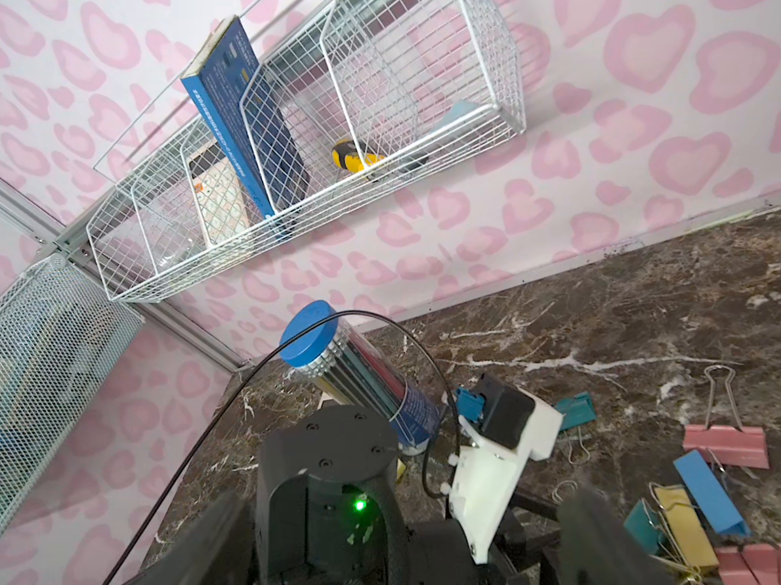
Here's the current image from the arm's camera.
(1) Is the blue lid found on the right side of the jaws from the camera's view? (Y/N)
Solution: N
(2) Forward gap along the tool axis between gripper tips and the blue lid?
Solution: around 27.8 cm
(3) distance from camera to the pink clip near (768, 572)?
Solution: around 27.8 cm
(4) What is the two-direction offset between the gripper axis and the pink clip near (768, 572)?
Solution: right 23.3 cm and down 19.8 cm
